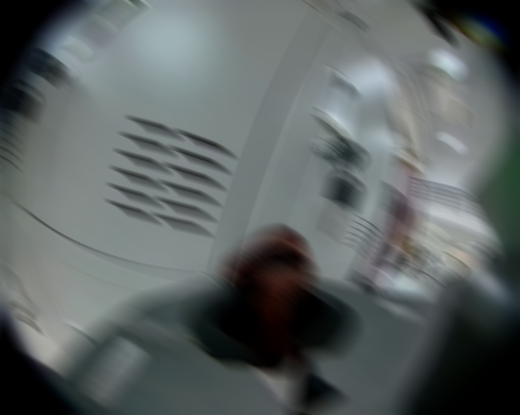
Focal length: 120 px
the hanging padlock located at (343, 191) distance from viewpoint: 9 cm
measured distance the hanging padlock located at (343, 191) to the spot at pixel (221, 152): 10 cm
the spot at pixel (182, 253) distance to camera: 8 cm
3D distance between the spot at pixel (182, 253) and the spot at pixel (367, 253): 34 cm
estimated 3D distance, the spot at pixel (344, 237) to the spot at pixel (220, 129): 20 cm
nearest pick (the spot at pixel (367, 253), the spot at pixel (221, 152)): the spot at pixel (221, 152)
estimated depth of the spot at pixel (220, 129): 7 cm
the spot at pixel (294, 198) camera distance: 11 cm
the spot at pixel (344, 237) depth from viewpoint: 16 cm
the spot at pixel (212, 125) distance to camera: 7 cm
